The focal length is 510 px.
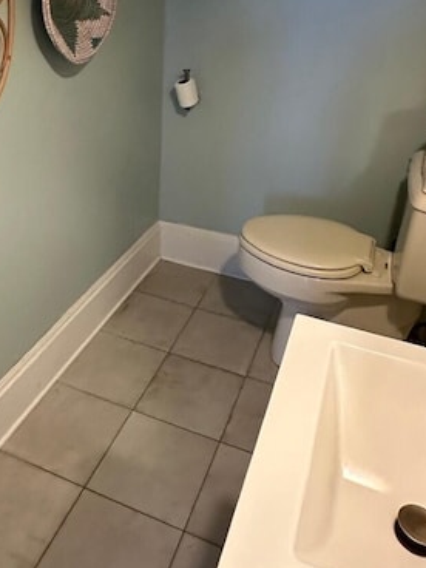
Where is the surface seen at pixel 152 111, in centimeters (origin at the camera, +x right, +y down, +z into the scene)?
(-26, -73, 204)

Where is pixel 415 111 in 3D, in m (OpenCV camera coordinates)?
(0.73, -0.64, 1.85)

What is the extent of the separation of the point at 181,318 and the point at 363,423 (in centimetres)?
130

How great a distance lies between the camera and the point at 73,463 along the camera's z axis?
155 centimetres

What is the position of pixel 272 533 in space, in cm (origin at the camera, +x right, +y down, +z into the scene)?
(6, 26, 63)

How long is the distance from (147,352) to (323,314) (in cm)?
64

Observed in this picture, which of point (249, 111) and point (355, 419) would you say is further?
point (249, 111)

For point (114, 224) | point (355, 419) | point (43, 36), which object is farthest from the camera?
point (114, 224)

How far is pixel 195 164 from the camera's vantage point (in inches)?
87.0

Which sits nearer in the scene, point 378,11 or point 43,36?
point 43,36

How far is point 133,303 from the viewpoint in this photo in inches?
86.2

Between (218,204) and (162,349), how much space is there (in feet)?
2.29

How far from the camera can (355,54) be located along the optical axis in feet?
5.84

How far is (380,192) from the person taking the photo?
80.2 inches

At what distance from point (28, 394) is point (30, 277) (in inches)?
15.0

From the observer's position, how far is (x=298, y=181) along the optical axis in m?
2.11

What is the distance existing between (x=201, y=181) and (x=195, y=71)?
0.48 meters

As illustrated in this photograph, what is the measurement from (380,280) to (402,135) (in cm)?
59

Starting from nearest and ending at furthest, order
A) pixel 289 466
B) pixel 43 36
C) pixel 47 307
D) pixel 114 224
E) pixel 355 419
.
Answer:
pixel 289 466, pixel 355 419, pixel 43 36, pixel 47 307, pixel 114 224

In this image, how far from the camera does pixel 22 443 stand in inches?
62.5

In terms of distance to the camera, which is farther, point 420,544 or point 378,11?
point 378,11

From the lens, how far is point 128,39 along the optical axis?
1678mm

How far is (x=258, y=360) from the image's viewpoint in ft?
6.46
